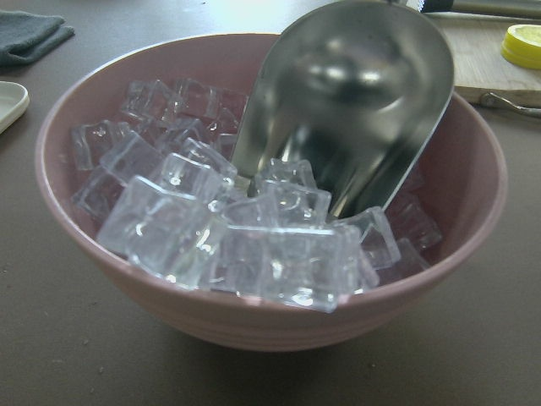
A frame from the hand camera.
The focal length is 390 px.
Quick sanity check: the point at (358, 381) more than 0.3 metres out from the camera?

no

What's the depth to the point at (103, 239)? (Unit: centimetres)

roughly 14.4 centimetres

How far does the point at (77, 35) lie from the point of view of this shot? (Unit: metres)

roughly 0.477 metres

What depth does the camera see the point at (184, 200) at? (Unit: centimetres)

roughly 15.6 centimetres

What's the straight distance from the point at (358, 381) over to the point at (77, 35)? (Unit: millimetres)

roughly 495 millimetres

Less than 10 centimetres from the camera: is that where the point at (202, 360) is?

no

